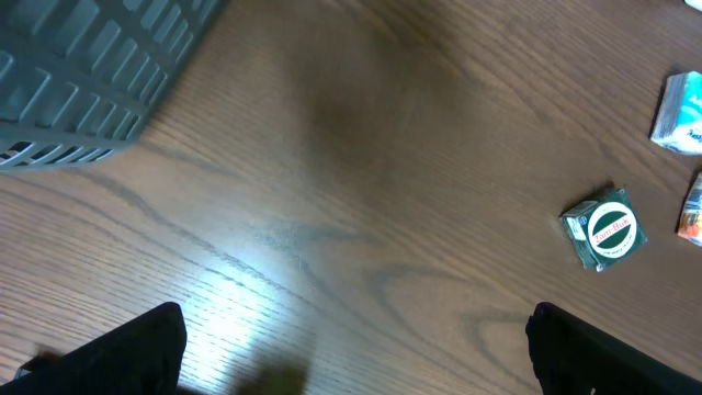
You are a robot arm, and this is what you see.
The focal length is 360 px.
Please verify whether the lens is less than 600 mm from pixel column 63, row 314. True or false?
True
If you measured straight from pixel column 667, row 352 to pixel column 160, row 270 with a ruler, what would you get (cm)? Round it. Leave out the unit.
54
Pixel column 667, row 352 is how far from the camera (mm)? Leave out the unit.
393
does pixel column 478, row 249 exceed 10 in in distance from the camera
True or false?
True
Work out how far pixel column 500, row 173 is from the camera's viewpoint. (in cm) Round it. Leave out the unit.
36
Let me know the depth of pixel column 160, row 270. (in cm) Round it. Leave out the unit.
31
